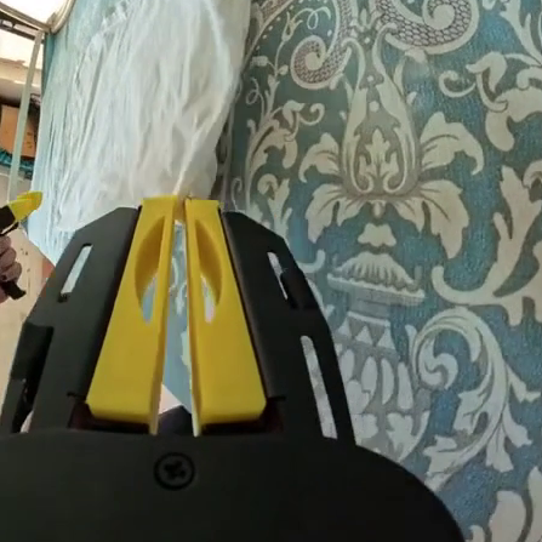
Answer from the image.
Tell me the distance between the camera and the surface at 33,232. I need it in mm.
1034mm.
Could you work out the distance between the surface at 235,327 and the surface at 323,220 (mm)?
124mm.
Which sits in front relative to the camera, the surface at 235,163 or the surface at 137,483?
The surface at 137,483.
Need the farther of the surface at 235,327 and the surface at 323,220 from the camera.
The surface at 323,220.
Report the point-to-point distance between the surface at 256,460 and the surface at 33,232. I need it in mm.
1311mm.
Distance of the surface at 286,0 from the lens (mm)?
200mm.
